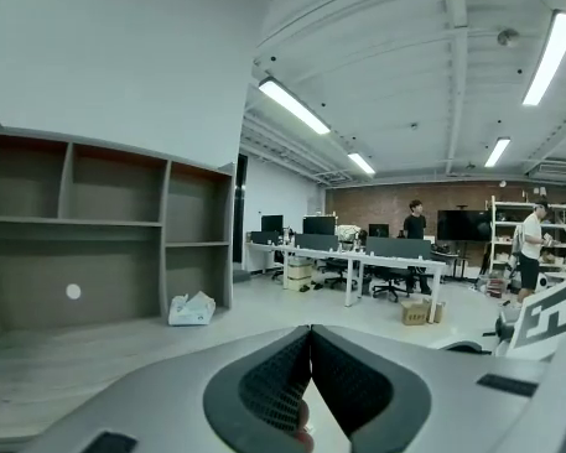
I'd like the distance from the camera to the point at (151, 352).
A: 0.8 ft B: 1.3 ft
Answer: B
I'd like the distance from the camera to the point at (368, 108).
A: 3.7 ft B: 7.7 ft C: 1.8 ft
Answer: B
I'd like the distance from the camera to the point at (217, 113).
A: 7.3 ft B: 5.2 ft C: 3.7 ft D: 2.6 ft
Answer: D
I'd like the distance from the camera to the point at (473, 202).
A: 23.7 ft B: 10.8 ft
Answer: B
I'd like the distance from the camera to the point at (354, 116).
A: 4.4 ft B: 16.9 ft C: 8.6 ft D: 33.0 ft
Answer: C
